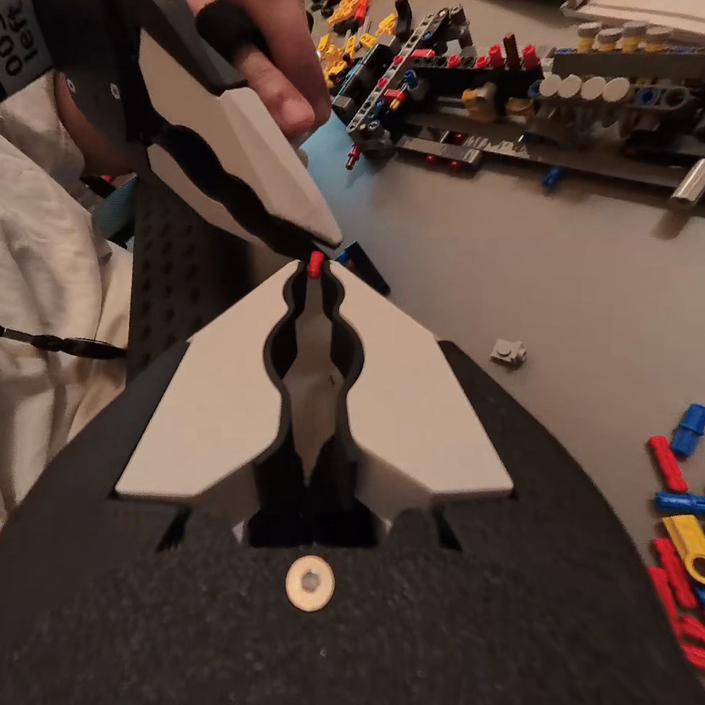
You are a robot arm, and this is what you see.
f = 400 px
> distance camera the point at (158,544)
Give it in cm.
5.9cm
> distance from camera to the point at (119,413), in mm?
75mm
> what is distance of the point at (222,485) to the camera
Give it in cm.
6.6cm
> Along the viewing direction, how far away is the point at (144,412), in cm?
7.6cm
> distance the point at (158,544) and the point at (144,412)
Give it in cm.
2.6cm
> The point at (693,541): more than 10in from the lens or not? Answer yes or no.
no
